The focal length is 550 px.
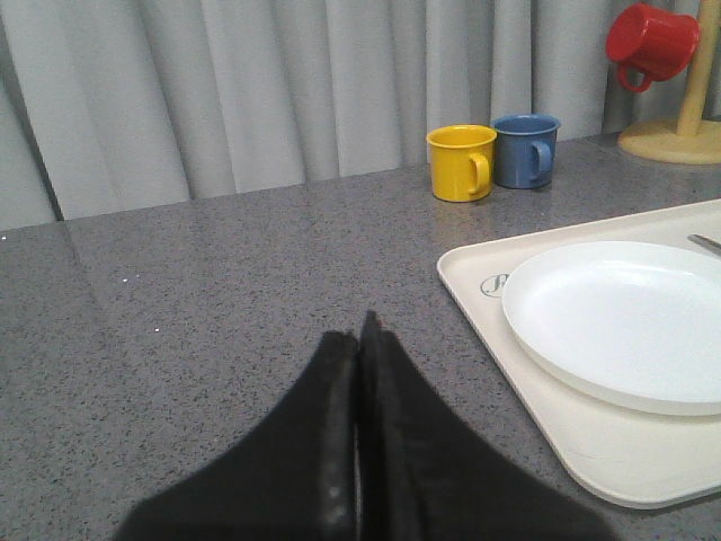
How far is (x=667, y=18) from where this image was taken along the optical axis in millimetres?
621

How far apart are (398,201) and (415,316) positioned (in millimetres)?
235

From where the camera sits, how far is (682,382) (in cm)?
34.7

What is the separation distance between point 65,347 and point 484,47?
22.99 inches

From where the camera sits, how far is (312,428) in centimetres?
7.9

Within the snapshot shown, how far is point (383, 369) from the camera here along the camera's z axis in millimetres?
99

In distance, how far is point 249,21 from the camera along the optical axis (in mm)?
625

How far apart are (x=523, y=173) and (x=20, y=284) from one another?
1.770 ft

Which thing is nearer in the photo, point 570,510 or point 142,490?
point 570,510

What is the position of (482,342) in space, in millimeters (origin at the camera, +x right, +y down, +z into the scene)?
(89, 71, 404)

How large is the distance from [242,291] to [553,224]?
1.031 ft

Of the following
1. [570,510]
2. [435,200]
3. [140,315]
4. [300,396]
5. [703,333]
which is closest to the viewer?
[570,510]

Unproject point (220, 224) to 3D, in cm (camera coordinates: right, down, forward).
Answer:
(-16.2, -2.4, 63.5)

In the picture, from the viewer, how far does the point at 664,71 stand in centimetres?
64.1

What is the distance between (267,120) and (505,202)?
302 mm

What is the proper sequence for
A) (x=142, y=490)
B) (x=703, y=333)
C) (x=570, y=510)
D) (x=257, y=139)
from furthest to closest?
(x=257, y=139) > (x=703, y=333) > (x=142, y=490) > (x=570, y=510)

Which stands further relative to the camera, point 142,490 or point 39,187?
point 39,187

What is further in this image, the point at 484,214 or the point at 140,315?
the point at 484,214

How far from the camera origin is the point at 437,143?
2.000 feet

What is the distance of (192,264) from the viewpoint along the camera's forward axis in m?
0.553

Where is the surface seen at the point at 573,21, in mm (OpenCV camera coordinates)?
(266, -280, 699)

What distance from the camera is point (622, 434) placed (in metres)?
0.317

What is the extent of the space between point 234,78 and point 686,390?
54.3 cm
